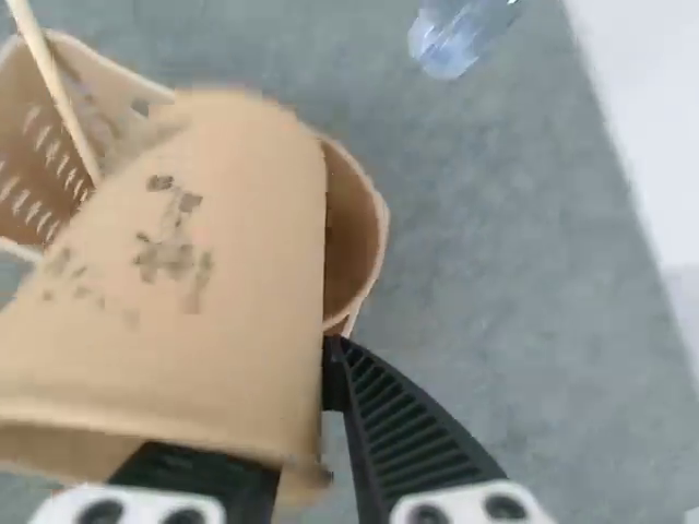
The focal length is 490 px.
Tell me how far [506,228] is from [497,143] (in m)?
0.072

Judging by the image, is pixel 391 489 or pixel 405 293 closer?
pixel 391 489

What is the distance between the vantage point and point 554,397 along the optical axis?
0.380m

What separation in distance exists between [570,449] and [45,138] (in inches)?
15.43

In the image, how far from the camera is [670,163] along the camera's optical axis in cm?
43.3

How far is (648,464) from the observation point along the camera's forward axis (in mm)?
394

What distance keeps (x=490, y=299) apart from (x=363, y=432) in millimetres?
304

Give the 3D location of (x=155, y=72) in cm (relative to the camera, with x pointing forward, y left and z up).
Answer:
(33.5, 12.7, 12.6)

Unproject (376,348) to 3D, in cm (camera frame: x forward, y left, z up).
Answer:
(34.5, -2.2, -6.3)

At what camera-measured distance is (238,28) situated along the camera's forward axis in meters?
0.358

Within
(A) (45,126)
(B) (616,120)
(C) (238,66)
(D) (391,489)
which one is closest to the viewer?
(D) (391,489)

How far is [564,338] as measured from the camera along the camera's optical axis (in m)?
0.392

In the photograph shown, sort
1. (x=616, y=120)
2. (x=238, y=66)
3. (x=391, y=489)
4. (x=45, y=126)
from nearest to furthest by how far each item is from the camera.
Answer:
(x=391, y=489) → (x=45, y=126) → (x=238, y=66) → (x=616, y=120)

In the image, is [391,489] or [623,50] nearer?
[391,489]

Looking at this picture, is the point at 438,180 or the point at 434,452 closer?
the point at 434,452

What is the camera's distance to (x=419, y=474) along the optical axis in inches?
3.34

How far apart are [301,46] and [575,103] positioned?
0.803 feet

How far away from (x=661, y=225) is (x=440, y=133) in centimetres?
22.3

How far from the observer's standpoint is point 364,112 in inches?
14.79

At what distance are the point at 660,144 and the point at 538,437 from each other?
27.7 cm

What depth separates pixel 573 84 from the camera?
44.1 centimetres

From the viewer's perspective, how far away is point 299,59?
0.368 m

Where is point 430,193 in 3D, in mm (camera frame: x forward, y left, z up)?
(380, -66, 50)
